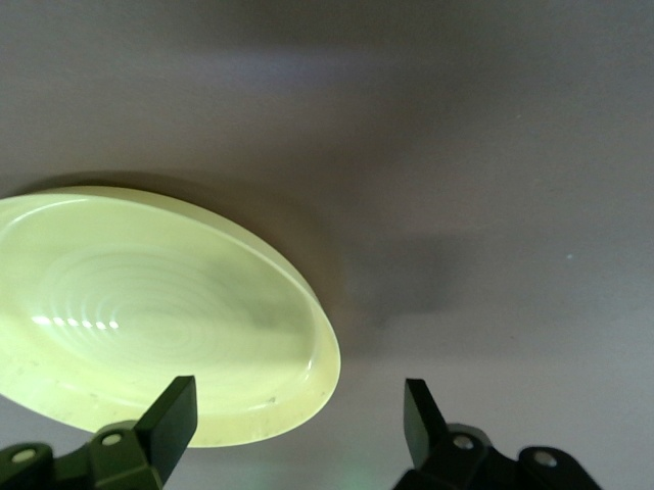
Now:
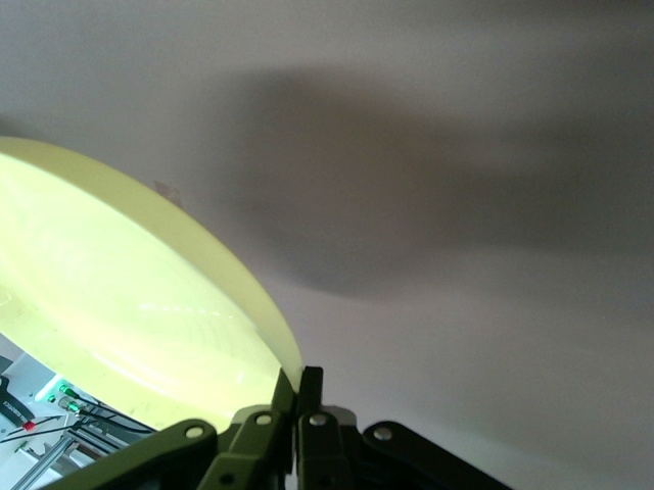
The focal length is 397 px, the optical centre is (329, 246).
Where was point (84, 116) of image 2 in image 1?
out of view
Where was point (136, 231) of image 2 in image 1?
moved
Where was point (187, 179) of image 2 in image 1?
out of view
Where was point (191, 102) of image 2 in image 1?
out of view
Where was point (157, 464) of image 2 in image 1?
on the gripper
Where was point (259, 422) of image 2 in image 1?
on the gripper
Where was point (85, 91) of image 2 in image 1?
out of view
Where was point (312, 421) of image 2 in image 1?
on the gripper
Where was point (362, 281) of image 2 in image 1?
out of view
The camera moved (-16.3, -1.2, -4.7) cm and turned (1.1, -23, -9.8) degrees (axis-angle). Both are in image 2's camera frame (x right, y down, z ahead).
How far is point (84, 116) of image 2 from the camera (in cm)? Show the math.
In image 1: out of view, so can't triangulate
Estimated depth ≈ 35.9 cm
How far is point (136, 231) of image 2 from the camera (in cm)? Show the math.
In image 1: it moved, so can't triangulate
Estimated depth ≈ 10.9 cm
